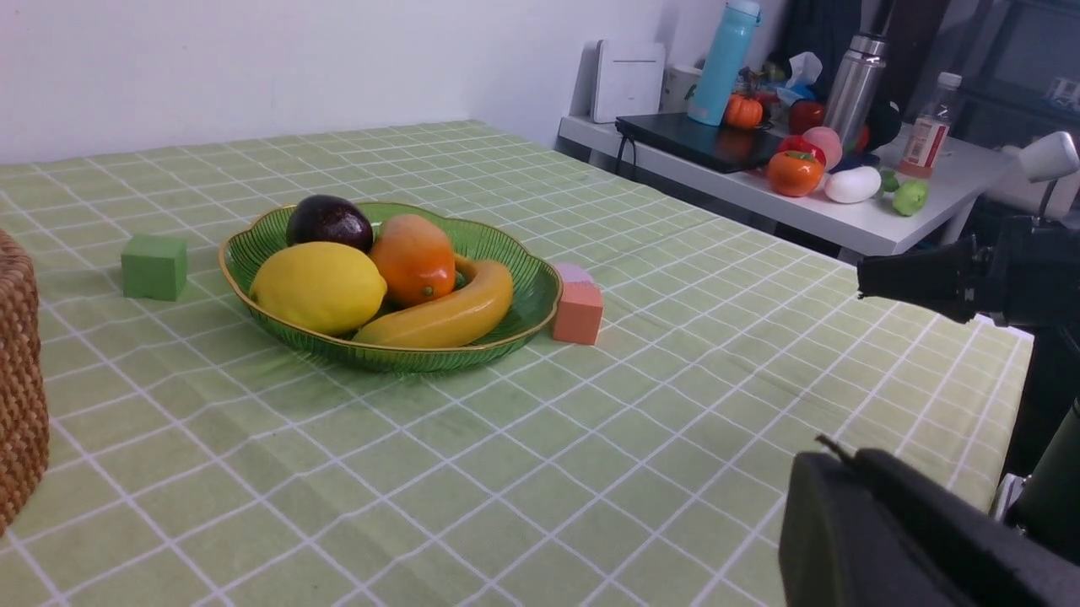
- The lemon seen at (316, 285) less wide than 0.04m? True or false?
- False.
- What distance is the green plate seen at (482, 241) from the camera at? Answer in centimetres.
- 65.7cm.
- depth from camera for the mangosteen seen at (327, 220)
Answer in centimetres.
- 56.3cm.
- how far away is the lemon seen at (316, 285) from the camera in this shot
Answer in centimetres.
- 49.6cm.
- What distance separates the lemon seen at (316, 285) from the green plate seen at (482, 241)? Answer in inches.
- 7.5in.
